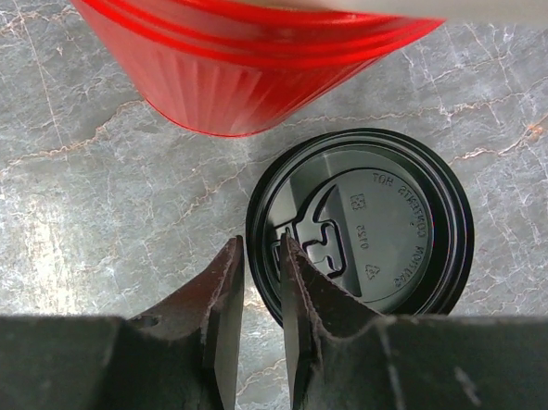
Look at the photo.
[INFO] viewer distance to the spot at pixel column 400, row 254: 17.3 centimetres
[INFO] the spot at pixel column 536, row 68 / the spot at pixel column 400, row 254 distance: 15.5 centimetres
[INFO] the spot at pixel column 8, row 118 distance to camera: 18.6 centimetres
